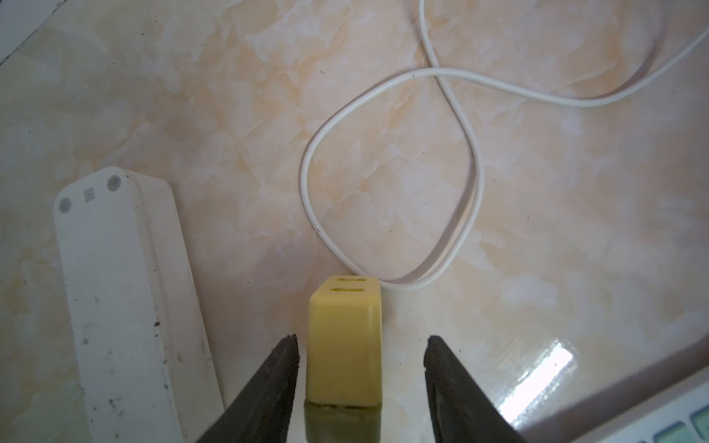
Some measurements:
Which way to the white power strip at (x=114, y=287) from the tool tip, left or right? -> Looks like left.
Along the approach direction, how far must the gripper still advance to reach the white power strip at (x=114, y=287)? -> About 1.7 centimeters along the axis.
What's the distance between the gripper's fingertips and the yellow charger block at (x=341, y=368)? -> About 1.8 centimeters from the yellow charger block at (x=341, y=368).
